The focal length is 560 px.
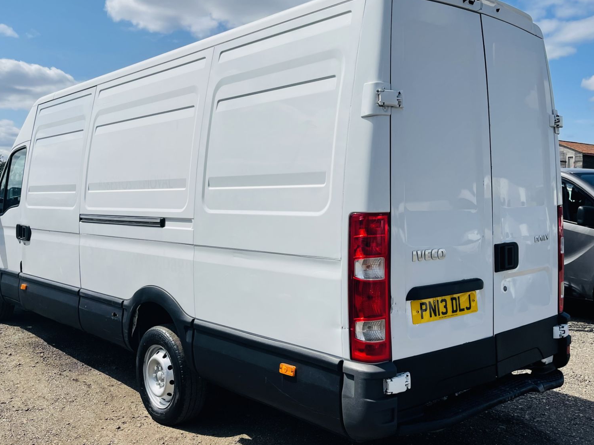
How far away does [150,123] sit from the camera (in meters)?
4.13

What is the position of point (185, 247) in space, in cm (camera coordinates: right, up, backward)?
(-73, -16, -370)

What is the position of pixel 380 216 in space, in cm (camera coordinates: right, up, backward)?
(40, 3, -267)

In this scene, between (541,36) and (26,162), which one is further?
(26,162)

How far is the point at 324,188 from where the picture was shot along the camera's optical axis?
9.18ft

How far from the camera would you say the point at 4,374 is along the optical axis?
5019 millimetres

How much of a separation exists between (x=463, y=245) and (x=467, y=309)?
0.35 meters

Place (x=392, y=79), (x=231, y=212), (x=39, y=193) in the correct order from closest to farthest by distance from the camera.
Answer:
(x=392, y=79) < (x=231, y=212) < (x=39, y=193)

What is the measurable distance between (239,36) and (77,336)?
4.43 meters

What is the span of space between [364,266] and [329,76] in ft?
3.21

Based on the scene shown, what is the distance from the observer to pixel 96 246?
4618mm

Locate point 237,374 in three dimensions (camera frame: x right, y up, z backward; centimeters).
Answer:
(-35, -88, -326)

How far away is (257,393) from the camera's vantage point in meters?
3.17

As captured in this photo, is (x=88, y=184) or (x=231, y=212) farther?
(x=88, y=184)

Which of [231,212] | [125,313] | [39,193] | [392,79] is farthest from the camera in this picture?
[39,193]

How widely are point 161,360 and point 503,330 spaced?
7.46 feet

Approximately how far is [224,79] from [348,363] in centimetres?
188

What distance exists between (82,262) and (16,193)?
1921 mm

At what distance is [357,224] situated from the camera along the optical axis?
2.66 m

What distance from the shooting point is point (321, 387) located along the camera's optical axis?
9.18 feet

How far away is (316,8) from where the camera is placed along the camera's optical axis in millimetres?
2976

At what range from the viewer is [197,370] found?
11.8 ft

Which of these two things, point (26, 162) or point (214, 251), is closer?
point (214, 251)
